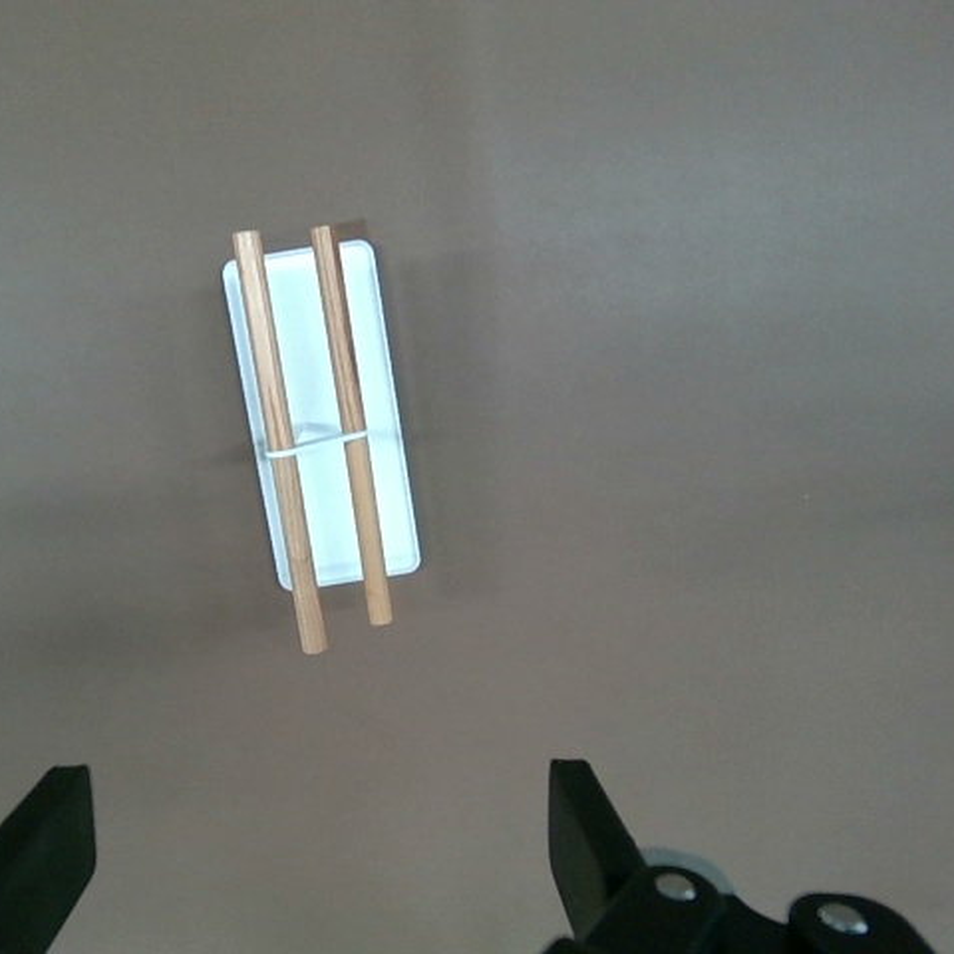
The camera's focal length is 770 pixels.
(1) How far is it from the fingertips to the rack at 320,440? [mm]
Solution: Around 307 millimeters, I'd say.
